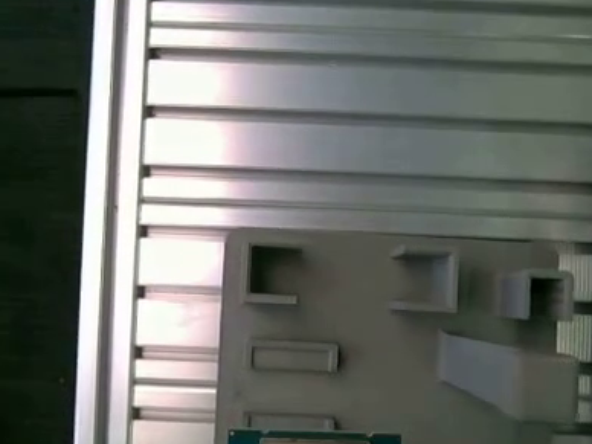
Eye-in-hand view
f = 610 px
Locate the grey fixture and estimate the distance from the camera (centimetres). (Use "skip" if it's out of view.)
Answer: (400, 345), 38.7 centimeters
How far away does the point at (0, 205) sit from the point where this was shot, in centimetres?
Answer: About 123.1 centimeters
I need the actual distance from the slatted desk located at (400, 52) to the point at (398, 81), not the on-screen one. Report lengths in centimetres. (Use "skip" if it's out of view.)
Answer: About 2.0 centimeters
